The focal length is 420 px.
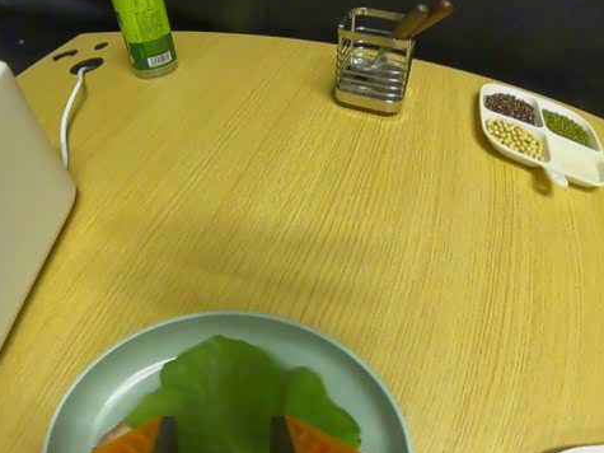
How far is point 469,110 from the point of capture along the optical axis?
1.499 feet

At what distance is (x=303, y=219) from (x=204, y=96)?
0.25 m

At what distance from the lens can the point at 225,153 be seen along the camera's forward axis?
0.39 metres

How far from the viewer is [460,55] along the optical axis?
1.823 feet

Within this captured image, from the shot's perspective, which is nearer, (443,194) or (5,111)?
(5,111)

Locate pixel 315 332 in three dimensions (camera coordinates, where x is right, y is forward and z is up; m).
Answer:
(0.009, 0.223, -0.066)

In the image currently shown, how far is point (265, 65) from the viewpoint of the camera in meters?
0.53

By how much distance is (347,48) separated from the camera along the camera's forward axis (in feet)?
1.32

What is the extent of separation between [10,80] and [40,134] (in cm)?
5.9

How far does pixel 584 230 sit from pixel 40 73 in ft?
2.69

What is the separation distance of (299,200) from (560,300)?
23.8cm

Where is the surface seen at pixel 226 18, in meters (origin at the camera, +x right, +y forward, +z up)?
(-0.108, 0.610, 0.402)

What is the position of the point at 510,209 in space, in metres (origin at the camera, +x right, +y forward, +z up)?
(0.192, 0.349, 0.021)

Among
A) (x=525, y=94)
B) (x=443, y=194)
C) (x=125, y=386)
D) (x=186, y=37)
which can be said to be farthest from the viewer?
(x=186, y=37)

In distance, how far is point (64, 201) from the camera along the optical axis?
0.31 metres

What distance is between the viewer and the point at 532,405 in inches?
9.08

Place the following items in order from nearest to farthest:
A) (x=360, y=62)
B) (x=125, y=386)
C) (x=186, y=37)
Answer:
(x=125, y=386), (x=360, y=62), (x=186, y=37)

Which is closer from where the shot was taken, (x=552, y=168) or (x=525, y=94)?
(x=552, y=168)

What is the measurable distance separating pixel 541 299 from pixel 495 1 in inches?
18.60

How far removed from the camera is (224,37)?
612 millimetres

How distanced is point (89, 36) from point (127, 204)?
611mm

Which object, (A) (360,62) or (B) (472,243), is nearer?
(B) (472,243)

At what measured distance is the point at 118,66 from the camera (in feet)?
1.82
